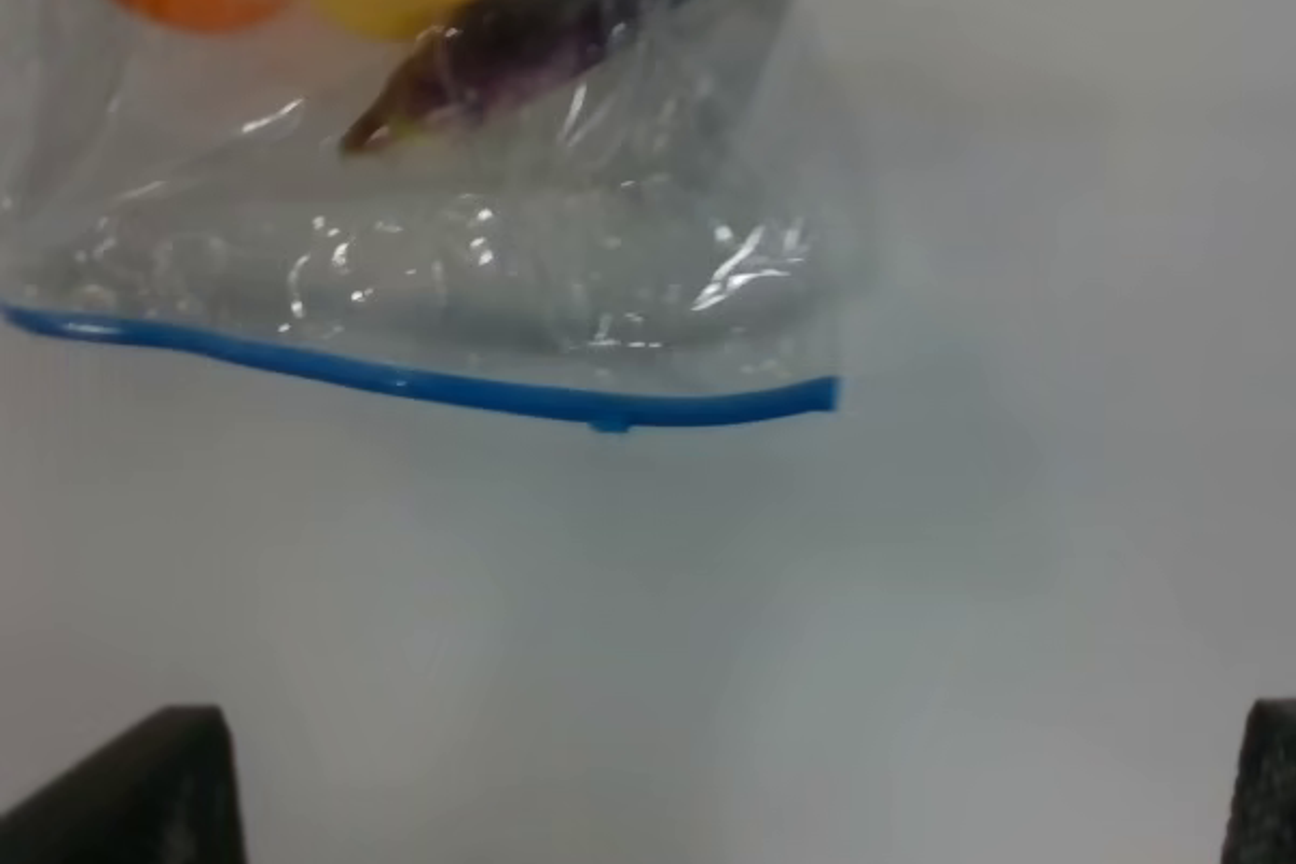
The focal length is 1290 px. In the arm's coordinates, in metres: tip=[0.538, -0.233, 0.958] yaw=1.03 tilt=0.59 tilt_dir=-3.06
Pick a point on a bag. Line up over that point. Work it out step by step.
Bag: pixel (548, 207)
Spot straight below the gripper: (1033, 641)
Error right in the image ~ -0.144 m
Error up in the image ~ 0.133 m
Image right, in the arm's axes = (cos(yaw), sin(yaw)) = (cos(1.03), sin(1.03)) = (0.515, 0.857)
Image up, in the arm's axes = (-sin(yaw), cos(yaw)) = (-0.857, 0.515)
Move = error right * image right + error up * image up = -0.144 * (0.515, 0.857) + 0.133 * (-0.857, 0.515) = (-0.188, -0.055) m
Target = tip + move = (0.538, -0.233) + (-0.188, -0.055) = (0.350, -0.288) m
Distance to move = sqrt((-0.188)**2 + (-0.055)**2) = 0.196 m
Lined up already (within 0.02 m)? 0.196 >= 0.02, so no
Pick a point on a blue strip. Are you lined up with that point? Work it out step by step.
Blue strip: pixel (611, 412)
Spot straight below the gripper: (1033, 641)
Error right in the image ~ -0.114 m
Error up in the image ~ 0.065 m
Image right, in the arm's axes = (cos(yaw), sin(yaw)) = (cos(1.03), sin(1.03)) = (0.515, 0.857)
Image up, in the arm's axes = (-sin(yaw), cos(yaw)) = (-0.857, 0.515)
Move = error right * image right + error up * image up = -0.114 * (0.515, 0.857) + 0.065 * (-0.857, 0.515) = (-0.114, -0.064) m
Target = tip + move = (0.538, -0.233) + (-0.114, -0.064) = (0.424, -0.297) m
Distance to move = sqrt((-0.114)**2 + (-0.064)**2) = 0.131 m
Lined up (within 0.02 m)? 0.131 >= 0.02, so no
